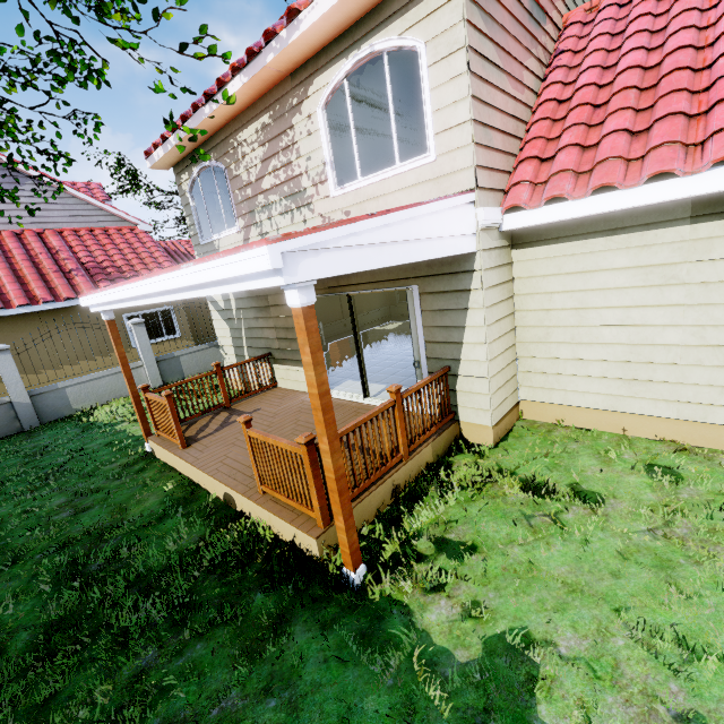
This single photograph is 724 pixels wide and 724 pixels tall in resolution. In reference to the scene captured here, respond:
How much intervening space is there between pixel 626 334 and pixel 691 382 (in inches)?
36.2

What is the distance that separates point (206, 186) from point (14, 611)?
8.30 metres

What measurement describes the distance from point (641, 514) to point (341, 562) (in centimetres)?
315

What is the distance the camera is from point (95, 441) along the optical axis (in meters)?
8.25

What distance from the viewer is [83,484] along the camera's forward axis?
6035 millimetres

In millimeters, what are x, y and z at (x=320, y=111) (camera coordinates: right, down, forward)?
(-648, -3934, 5684)

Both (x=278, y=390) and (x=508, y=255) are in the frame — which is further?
(x=278, y=390)

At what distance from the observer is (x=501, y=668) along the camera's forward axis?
2.58 m

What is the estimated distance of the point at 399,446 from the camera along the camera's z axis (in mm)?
4691

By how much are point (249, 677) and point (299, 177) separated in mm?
6786

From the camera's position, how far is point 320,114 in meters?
5.73

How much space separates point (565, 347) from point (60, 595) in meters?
6.82

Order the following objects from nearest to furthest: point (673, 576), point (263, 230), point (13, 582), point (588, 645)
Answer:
point (588, 645)
point (673, 576)
point (13, 582)
point (263, 230)

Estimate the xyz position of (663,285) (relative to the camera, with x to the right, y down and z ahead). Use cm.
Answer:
(370, -94, 444)

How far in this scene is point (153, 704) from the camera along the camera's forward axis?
2.71m

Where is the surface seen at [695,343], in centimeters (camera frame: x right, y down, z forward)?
(404, -23, 439)

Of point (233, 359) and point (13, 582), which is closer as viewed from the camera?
point (13, 582)

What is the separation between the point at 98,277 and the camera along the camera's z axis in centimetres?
1423

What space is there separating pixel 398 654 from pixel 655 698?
5.42 ft

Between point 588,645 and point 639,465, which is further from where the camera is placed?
point 639,465

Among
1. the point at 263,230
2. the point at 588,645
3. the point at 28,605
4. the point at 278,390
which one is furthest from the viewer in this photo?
the point at 278,390

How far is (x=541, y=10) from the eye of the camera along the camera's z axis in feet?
18.8

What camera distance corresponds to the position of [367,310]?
587 inches
